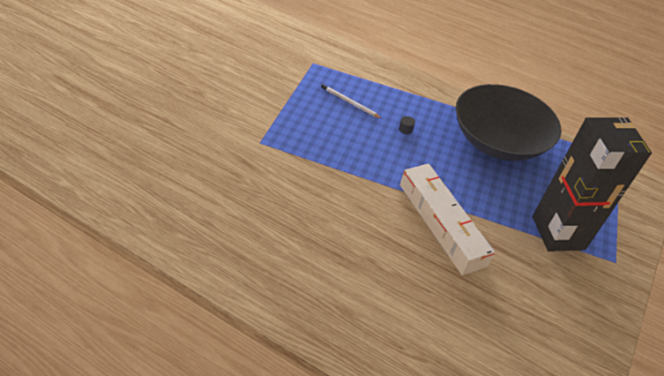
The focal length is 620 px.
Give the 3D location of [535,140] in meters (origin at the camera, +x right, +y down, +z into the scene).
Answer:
(0.369, -0.086, 1.124)

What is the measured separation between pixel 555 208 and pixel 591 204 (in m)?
0.063

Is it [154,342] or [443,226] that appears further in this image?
[154,342]

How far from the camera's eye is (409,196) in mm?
1008

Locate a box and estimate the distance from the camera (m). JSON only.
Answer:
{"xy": [446, 219], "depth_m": 0.940}

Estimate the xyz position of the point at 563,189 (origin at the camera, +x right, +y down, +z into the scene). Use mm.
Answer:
(342, 2, 918)

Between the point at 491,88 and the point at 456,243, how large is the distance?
380 millimetres

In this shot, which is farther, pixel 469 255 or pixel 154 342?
pixel 154 342

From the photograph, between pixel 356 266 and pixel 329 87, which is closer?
pixel 356 266

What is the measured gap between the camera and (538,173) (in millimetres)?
1089

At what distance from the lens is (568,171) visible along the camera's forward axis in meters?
0.906

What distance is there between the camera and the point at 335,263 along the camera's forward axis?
0.909 meters

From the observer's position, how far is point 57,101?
1075 millimetres

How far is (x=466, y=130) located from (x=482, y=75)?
1.889 m

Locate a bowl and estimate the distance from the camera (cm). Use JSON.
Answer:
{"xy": [507, 122], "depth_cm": 116.4}

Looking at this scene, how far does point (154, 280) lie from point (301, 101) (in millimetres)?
1008

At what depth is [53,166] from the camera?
97.3 cm

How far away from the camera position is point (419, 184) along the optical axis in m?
0.984

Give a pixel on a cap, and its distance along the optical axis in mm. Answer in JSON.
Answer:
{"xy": [406, 124], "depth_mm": 1105}

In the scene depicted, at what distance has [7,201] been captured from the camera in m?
2.044
